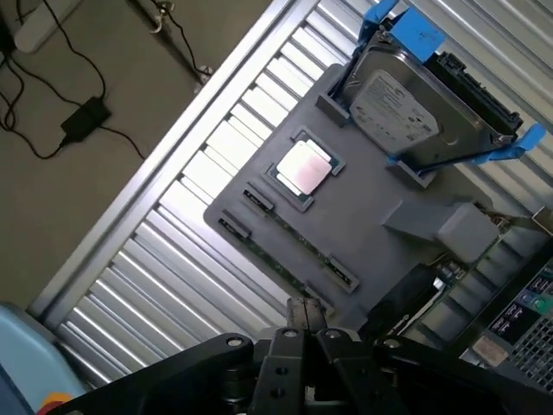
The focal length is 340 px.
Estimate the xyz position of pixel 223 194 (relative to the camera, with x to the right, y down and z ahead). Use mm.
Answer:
(-53, -17, 344)

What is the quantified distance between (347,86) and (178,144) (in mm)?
181

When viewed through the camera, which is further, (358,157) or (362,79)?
(358,157)

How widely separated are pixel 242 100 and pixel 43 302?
11.86 inches

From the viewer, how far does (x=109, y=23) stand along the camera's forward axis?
1178 millimetres

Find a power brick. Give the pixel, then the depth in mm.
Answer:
(82, 121), 1185 mm

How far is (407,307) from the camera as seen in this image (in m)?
0.272

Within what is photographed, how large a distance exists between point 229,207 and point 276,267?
0.077m

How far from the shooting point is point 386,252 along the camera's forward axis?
340 mm

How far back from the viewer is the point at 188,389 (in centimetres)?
8.9

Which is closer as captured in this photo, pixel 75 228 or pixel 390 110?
pixel 390 110

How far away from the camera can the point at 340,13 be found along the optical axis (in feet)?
1.117

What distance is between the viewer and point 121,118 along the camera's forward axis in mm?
1191

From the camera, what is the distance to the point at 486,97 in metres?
0.187

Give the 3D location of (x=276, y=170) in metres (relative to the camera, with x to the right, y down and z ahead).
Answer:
(0.001, -0.039, 0.328)

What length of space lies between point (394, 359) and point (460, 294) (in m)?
0.302

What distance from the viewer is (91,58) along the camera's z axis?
3.892 feet

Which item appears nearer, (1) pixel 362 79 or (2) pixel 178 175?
(1) pixel 362 79

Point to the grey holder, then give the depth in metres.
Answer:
[380,203], 0.338 metres

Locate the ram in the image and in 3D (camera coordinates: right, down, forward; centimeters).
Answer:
(278,251), at (0.3, 4.0, 34.4)

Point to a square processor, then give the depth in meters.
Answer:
(302, 169), 0.325 meters
